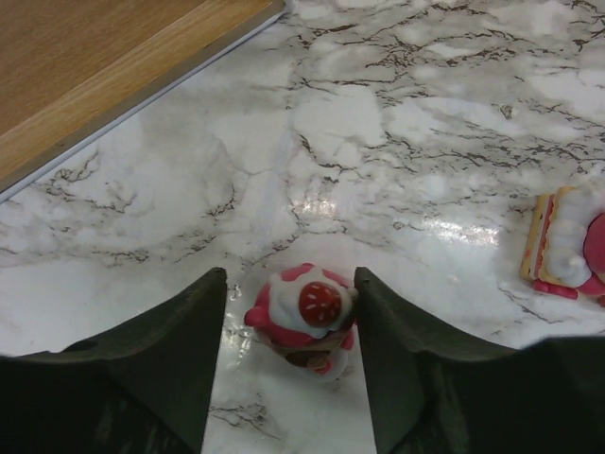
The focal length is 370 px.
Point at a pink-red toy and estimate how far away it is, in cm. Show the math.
Position in the image: (563, 257)
Endpoints: (562, 187), (562, 296)
Apparent size = 296 - 187 = 109 px
Actual size ≈ 4.1 cm
Distance = focal length × actual size / apparent size = 370 × 4.1 / 109 = 13.9 cm
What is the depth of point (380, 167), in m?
0.171
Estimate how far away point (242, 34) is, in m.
0.181
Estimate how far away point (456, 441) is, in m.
0.059
